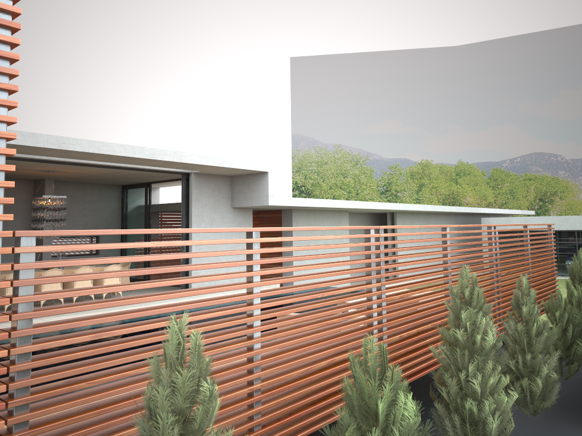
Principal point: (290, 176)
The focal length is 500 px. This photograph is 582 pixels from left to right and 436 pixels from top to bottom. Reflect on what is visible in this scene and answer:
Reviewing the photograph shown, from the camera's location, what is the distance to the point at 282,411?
4.01 meters

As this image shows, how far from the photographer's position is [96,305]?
291 cm

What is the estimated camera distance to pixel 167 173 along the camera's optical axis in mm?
13408

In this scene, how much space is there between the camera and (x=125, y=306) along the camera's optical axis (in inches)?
449

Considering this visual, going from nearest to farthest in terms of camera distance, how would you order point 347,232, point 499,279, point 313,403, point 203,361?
point 203,361, point 313,403, point 499,279, point 347,232

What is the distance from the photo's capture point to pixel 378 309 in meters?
5.22

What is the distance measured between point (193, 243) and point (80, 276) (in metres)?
0.82

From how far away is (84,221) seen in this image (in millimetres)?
16244

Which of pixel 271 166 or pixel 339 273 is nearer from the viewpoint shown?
pixel 339 273

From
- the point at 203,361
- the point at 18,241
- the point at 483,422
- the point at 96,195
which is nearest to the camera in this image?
the point at 203,361

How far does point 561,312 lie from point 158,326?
678cm

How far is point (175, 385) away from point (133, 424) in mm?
1114

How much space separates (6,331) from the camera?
259 centimetres

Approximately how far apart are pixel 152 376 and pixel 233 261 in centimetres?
149

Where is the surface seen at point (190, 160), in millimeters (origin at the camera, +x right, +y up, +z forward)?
(-2352, 351, 11778)

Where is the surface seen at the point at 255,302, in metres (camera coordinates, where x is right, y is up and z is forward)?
(-0.28, -0.99, 3.93)

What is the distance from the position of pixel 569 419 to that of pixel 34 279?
798 centimetres

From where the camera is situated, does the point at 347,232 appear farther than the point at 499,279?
Yes

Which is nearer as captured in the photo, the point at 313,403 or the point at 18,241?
the point at 18,241

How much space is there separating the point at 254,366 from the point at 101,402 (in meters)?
1.19

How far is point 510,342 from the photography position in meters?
6.31

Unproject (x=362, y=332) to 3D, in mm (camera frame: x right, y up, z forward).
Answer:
(705, -1553, 4961)

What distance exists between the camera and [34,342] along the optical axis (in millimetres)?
2714
